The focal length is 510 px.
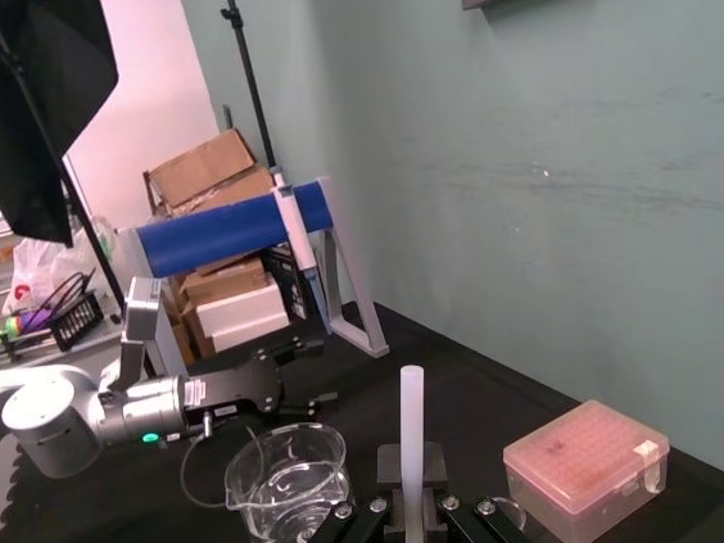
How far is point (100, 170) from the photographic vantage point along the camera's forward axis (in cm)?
230.9

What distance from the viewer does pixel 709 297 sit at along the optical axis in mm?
670

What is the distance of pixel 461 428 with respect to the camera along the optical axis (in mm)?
567

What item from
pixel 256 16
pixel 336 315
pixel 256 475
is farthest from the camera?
pixel 256 16

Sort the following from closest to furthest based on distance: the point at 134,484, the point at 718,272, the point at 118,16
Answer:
the point at 134,484
the point at 718,272
the point at 118,16

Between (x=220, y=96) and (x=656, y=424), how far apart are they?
218.9cm

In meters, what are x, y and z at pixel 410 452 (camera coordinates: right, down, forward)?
(0.015, 0.055, 0.152)

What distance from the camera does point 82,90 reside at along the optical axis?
117.5 centimetres

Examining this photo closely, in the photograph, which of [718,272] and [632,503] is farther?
[718,272]

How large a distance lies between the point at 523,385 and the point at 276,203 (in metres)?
0.404

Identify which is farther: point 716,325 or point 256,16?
point 256,16

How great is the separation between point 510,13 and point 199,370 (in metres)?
0.778

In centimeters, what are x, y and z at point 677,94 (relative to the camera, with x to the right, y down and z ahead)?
(40.3, -22.7, 62.9)

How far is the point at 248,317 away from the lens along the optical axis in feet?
5.960

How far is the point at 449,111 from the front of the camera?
3.349 feet

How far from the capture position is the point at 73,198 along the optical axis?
119.0 cm

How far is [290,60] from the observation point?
1594mm

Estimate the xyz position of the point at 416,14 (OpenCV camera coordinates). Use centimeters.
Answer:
(11.0, -51.8, 101.6)

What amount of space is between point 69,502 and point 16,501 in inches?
3.13

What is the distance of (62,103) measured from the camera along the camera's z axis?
1158mm

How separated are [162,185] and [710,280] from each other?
162.5cm

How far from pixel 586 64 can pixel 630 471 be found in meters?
0.582

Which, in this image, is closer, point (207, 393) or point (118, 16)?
point (207, 393)
